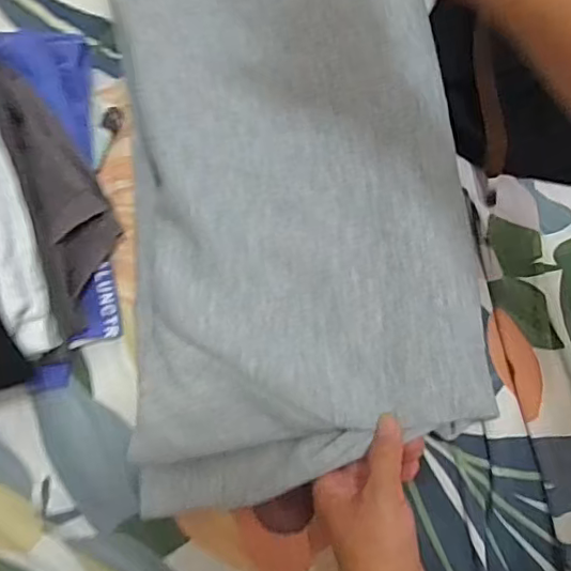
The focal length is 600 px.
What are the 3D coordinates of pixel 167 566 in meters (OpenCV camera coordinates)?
(-0.084, 0.203, 0.435)

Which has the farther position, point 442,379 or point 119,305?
point 119,305

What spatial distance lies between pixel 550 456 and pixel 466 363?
105 mm

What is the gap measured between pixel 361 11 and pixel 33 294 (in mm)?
314

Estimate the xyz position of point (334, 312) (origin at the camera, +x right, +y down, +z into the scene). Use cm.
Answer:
(3.5, 1.9, 41.7)

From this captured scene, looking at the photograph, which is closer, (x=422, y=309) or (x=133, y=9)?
(x=422, y=309)

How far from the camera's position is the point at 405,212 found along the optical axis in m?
0.42

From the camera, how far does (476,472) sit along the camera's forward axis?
0.42 meters

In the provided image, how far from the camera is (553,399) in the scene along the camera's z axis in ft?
1.42

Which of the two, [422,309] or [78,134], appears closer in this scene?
[422,309]

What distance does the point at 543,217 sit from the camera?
18.48 inches

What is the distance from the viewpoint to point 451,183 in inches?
16.79

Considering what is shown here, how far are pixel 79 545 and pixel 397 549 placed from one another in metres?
0.23

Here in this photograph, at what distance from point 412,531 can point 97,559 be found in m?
0.23

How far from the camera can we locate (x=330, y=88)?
443mm

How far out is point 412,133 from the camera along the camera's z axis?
0.43 meters

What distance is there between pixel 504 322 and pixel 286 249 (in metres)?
0.18

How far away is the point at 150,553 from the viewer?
436 mm

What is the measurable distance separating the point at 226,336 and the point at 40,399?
15.1cm

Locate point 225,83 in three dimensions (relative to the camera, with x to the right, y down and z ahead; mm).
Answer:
(-44, -152, 464)

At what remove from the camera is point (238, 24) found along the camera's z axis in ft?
1.58
